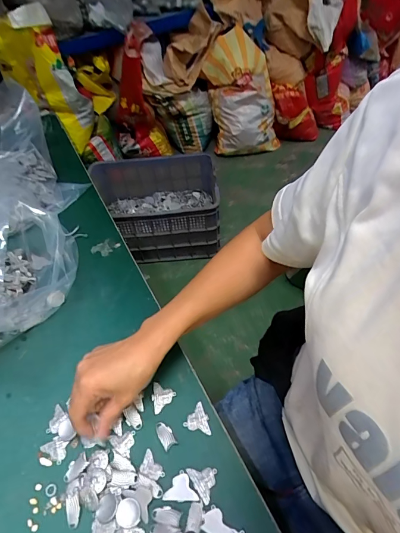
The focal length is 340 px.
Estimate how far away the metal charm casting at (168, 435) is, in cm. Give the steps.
Edge pixels: (159, 422), (171, 446)
Physical size ≈ 3.0 cm
Size in the image = √((171 − 159)² + (446 − 422)²) = 27 px
Depth = focal length × physical size / size in the image = 340 × 3.0 / 27 = 37.8 cm
